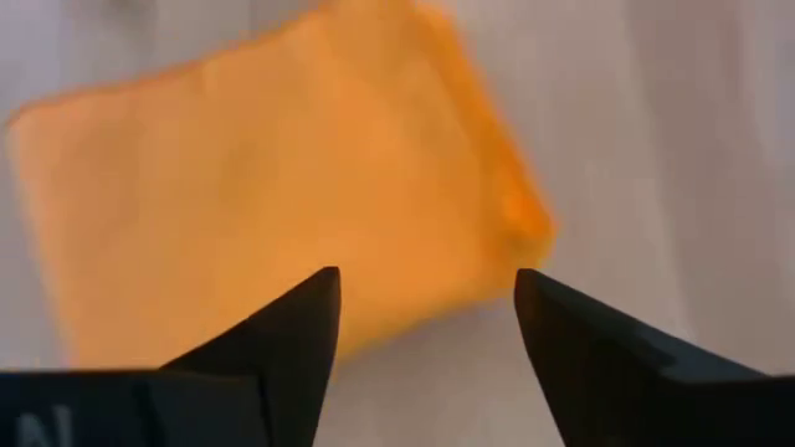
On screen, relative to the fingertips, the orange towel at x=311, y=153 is higher.
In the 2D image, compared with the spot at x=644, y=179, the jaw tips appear lower.
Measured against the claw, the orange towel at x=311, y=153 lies left.
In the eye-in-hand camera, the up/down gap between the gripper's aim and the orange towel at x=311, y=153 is 0.9 inches up.
